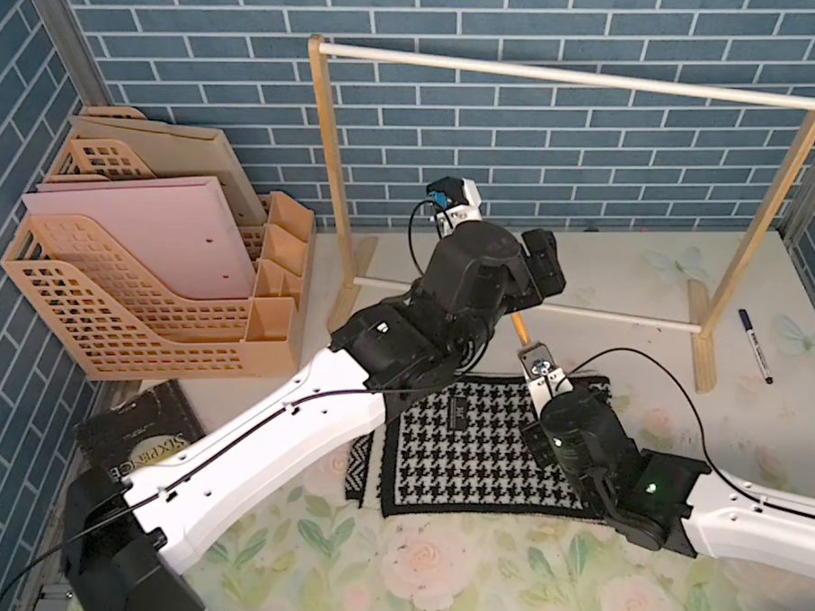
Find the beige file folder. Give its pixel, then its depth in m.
(174, 151), 0.966 m
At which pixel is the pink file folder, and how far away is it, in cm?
(179, 237), 92.9 cm
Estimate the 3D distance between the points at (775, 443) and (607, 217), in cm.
49.5
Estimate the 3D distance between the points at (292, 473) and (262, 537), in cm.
45.8
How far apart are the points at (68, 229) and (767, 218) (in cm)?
92.7
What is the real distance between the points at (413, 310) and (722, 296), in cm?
62.1
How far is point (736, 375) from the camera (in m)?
1.041
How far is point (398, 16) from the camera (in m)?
0.946
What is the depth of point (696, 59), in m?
1.004
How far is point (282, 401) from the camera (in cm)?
48.2
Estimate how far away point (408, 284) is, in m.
1.146
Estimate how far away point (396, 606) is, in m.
0.827
